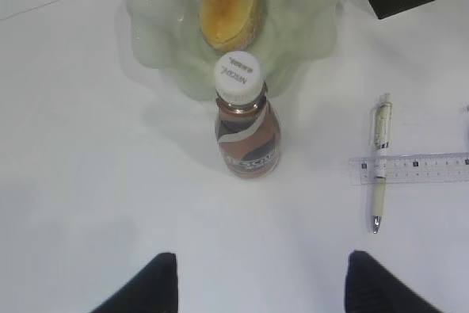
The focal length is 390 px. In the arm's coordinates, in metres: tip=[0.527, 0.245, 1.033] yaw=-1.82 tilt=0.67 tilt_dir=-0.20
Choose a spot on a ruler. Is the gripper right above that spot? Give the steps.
Ruler: at (440, 166)
Spot straight below the gripper: (268, 292)
Error right in the image ≈ 0.171 m
Error up in the image ≈ 0.123 m
Image right, in the arm's axes = (cos(yaw), sin(yaw)) = (cos(-1.82), sin(-1.82)) = (-0.247, -0.969)
Image up, in the arm's axes = (-sin(yaw), cos(yaw)) = (0.969, -0.247)
Move = error right * image right + error up * image up = 0.171 * (-0.247, -0.969) + 0.123 * (0.969, -0.247) = (0.077, -0.196) m
Target = tip + move = (0.527, 0.245) + (0.077, -0.196) = (0.604, 0.049) m
Length of the move = sqrt(0.077^2 + (-0.196)^2) = 0.211 m
Lined up (within 0.02 m)? 0.211 >= 0.02, so no
